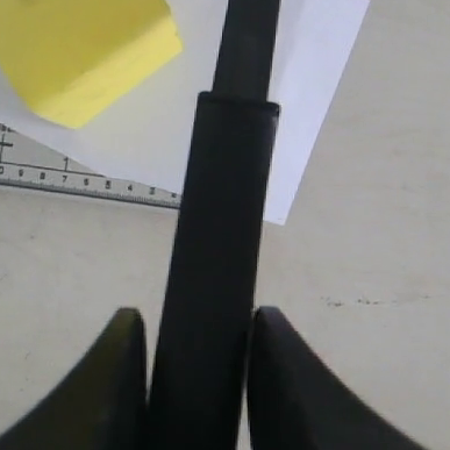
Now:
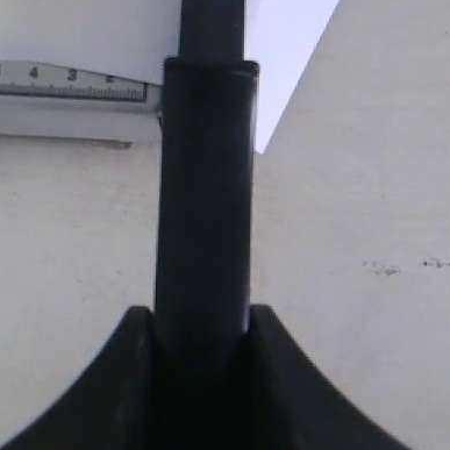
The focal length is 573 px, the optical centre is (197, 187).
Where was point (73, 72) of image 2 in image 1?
[153, 189]
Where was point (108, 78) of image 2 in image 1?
[173, 194]
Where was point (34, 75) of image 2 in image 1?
[130, 189]
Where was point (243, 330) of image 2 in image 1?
on the gripper
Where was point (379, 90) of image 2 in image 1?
[346, 187]
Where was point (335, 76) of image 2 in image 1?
[318, 175]
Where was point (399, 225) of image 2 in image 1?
[347, 276]
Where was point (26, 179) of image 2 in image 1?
[116, 228]
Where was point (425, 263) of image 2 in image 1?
[359, 300]
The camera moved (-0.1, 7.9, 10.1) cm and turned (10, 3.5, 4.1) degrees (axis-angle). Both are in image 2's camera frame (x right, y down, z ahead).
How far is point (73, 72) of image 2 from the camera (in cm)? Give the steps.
Match in image 1: (153, 189)
Lens distortion: small
With the camera's turn undone = (153, 189) rotated by (-10, -3.5, -4.1) degrees = (120, 295)
Shift in y = 295 - 72 = 223 px
Pixels from centre = 295 - 187 = 108 px
Depth = (focal length * move down - pixels from centre * move ahead) / shift = (573 * 7.9 - 108 * 10.1) / 223 = (4526.7 - 1090.8) / 223 = 3435.9 / 223 = 15.4 cm
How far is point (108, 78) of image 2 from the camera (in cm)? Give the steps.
Match in image 1: (173, 194)
Lens distortion: small
With the camera's turn undone = (173, 194) rotated by (-10, -3.5, -4.1) degrees = (141, 299)
Shift in y = 299 - 78 = 221 px
Pixels from centre = 299 - 187 = 112 px
Depth = (focal length * move down - pixels from centre * move ahead) / shift = (573 * 7.9 - 112 * 10.1) / 221 = (4526.7 - 1131.2) / 221 = 3395.5 / 221 = 15.4 cm
